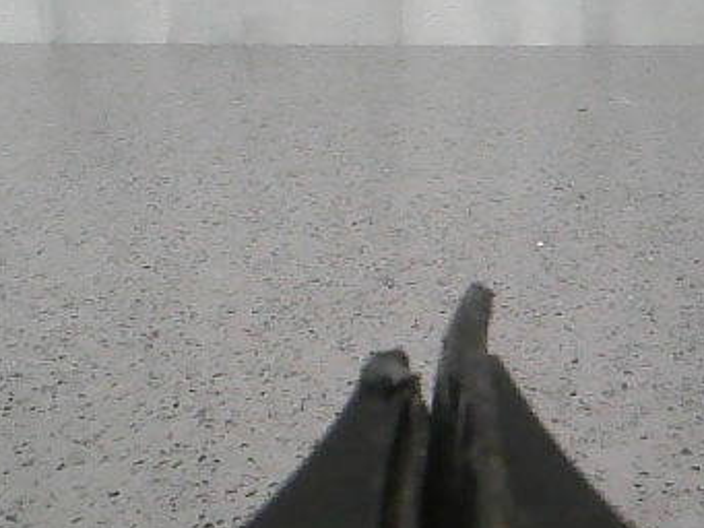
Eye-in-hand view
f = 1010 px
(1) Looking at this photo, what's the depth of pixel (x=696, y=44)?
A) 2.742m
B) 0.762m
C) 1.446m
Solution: B)
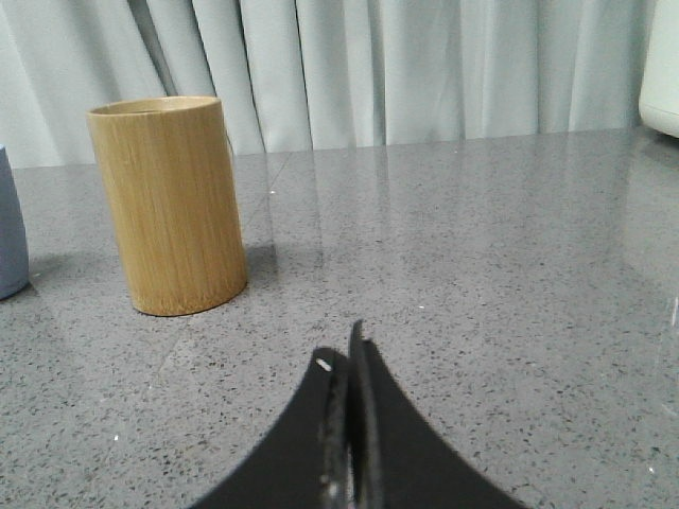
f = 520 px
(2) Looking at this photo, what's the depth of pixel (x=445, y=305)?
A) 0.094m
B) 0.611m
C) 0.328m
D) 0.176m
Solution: C)
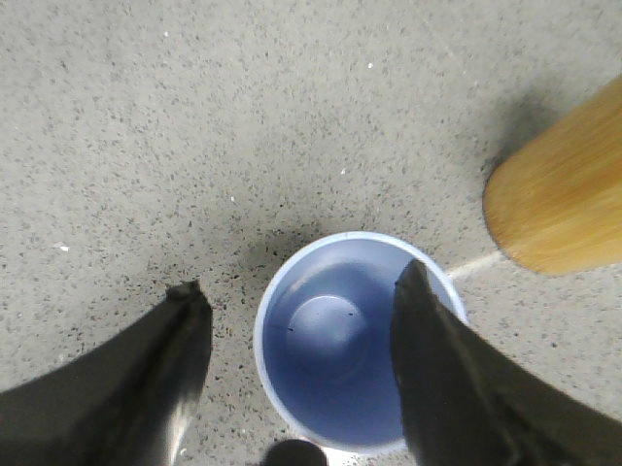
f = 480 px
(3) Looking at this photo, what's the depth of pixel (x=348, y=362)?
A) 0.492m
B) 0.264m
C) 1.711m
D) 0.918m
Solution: B)
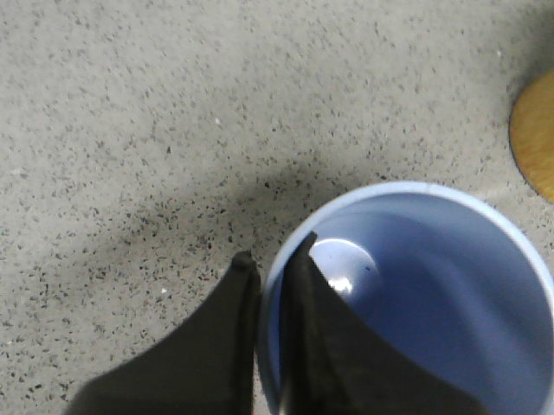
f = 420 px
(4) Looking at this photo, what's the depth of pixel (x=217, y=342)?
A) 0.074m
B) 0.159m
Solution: A)
